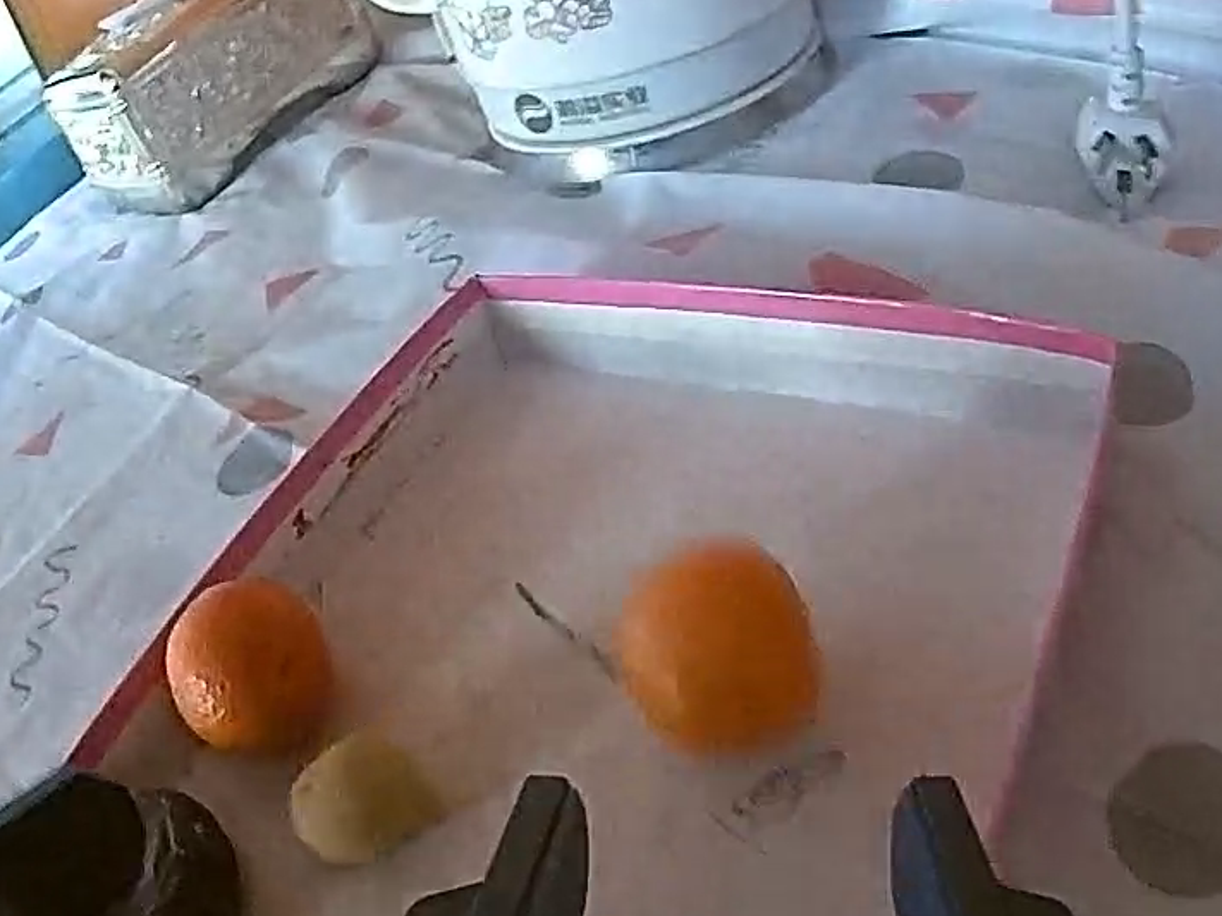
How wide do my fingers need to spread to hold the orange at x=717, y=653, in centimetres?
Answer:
~3.6 cm.
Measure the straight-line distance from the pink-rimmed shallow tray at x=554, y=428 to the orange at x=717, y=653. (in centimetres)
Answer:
~12.4 cm.
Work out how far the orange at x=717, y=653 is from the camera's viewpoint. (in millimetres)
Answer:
~186 mm.
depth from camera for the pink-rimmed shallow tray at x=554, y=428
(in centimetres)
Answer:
~29.0 cm.
